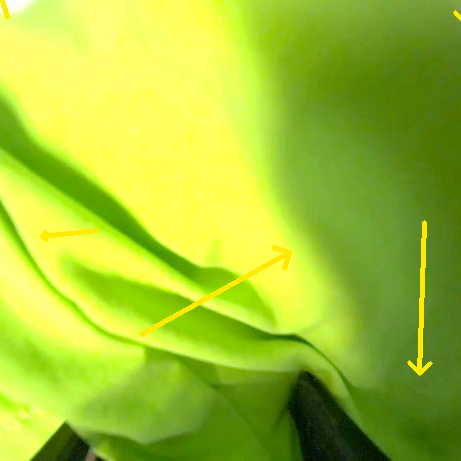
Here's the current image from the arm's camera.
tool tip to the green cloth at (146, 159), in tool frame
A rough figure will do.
Roughly 0.01 metres left, 0.07 metres up and 0.01 metres forward.
